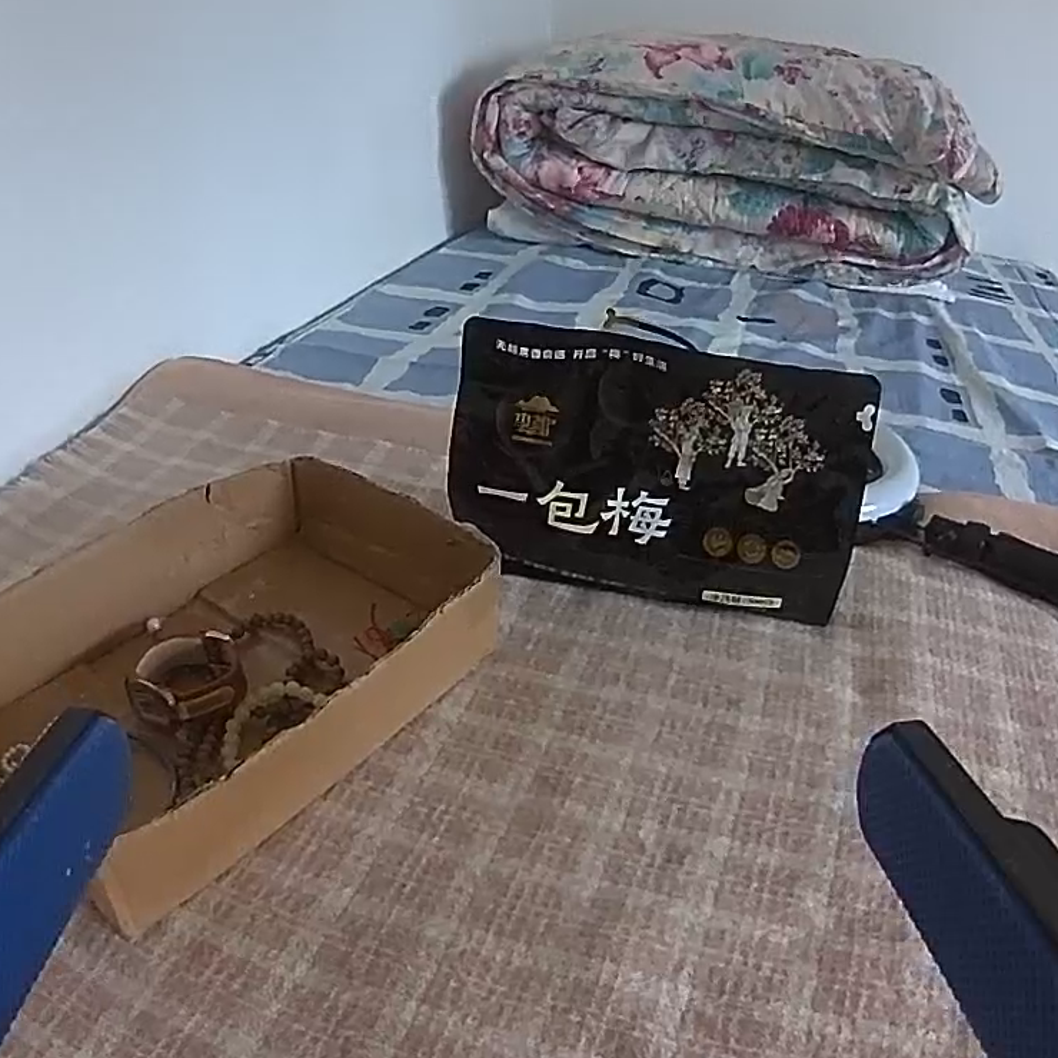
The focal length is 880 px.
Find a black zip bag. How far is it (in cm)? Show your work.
Location: (656, 488)
Opposite edges: (451, 429), (864, 506)
Span in the image = √((864 − 451)² + (506 − 429)²) = 420 px
Real span ≈ 24.0 cm
Distance from the camera = focal length × real span ÷ span in the image = 880 × 24.0 ÷ 420 = 50.3 cm
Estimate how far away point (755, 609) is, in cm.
49.5
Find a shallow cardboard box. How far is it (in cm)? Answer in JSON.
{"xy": [335, 705], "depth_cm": 35.0}
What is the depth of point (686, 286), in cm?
112.6
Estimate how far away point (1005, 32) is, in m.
1.27
